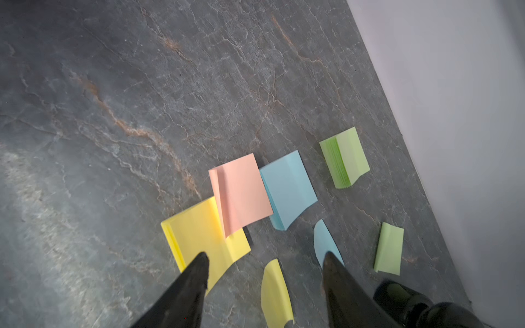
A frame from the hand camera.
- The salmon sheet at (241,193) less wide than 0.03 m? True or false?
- False.
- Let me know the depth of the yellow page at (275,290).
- 24.1 cm.
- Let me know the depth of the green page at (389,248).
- 32.1 cm.
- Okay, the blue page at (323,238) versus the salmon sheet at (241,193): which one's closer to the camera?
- The salmon sheet.
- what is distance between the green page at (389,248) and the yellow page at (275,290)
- 21.9 cm.
